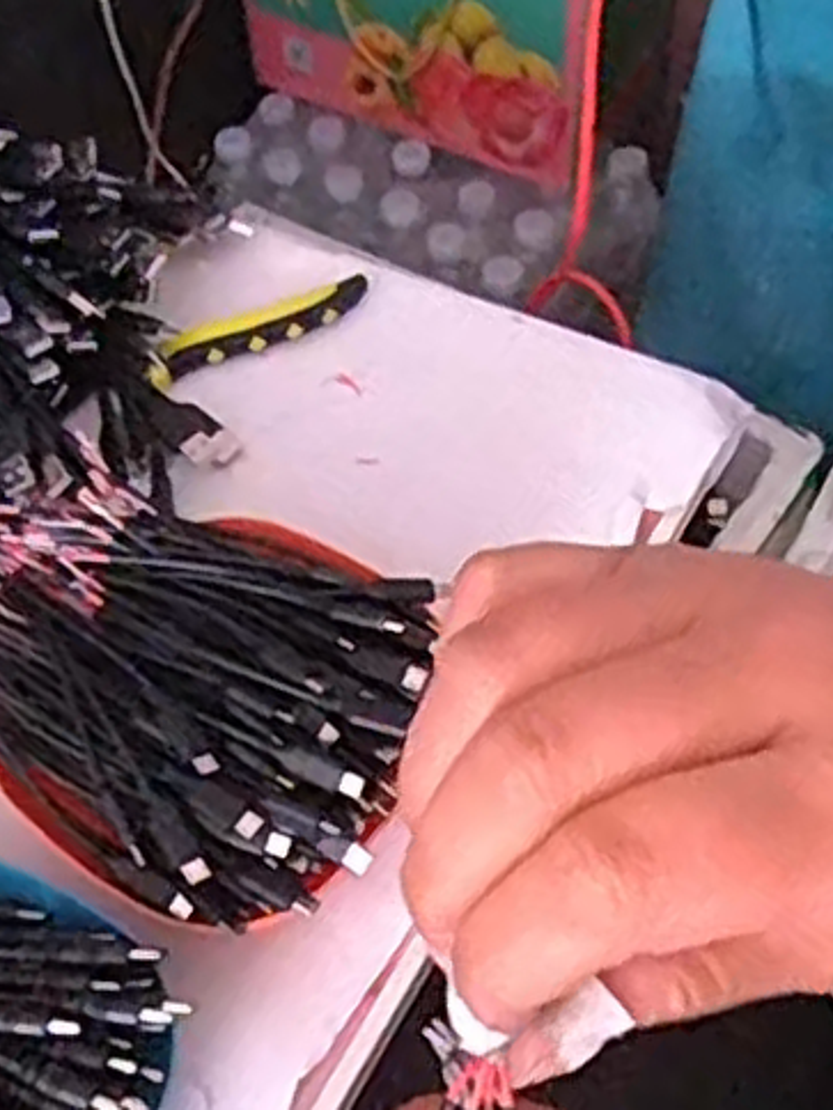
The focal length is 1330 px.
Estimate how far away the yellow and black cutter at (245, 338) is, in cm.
57.7
